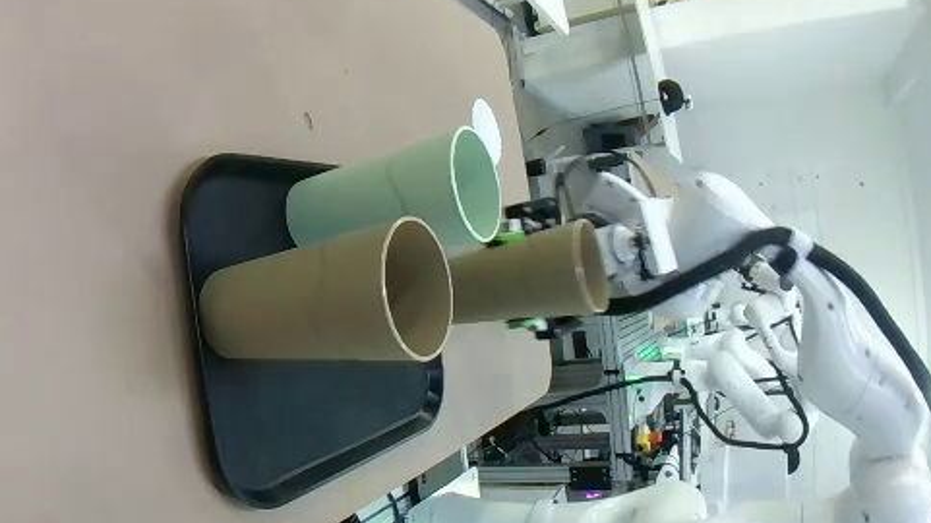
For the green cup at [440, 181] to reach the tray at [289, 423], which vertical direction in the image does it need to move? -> down
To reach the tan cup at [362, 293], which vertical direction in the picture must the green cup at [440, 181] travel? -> down
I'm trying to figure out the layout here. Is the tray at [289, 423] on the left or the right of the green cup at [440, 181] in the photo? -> left
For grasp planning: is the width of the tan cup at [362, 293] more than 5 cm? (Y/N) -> Y
